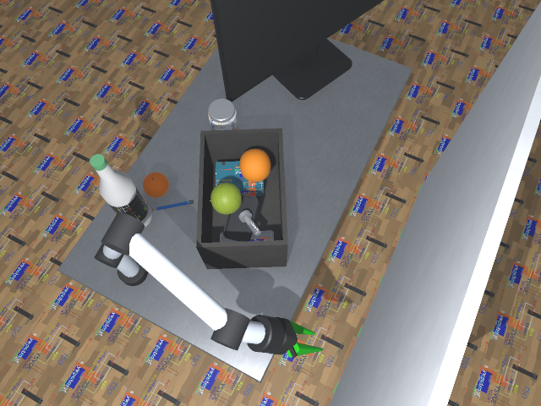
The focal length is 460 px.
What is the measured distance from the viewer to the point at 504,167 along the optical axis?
693mm

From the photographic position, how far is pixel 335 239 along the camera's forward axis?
184.2 cm

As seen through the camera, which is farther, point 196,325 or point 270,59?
point 270,59

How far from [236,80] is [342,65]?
0.384 meters

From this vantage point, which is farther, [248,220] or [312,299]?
[312,299]

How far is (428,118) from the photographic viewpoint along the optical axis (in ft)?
6.797

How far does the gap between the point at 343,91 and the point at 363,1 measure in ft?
0.851

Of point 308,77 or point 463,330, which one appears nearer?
point 463,330

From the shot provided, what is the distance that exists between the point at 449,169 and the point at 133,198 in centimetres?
86.2

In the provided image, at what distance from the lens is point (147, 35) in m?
2.295

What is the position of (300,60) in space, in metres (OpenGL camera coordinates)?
(0.090, 0.428, -1.381)

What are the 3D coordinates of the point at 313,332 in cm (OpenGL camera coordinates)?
(9.3, -28.2, -99.7)

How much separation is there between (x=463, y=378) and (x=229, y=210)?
112.7 centimetres

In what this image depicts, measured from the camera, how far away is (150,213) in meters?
1.206

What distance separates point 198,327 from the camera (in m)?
1.097

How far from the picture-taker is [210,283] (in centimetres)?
114.1

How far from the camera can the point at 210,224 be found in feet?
3.869
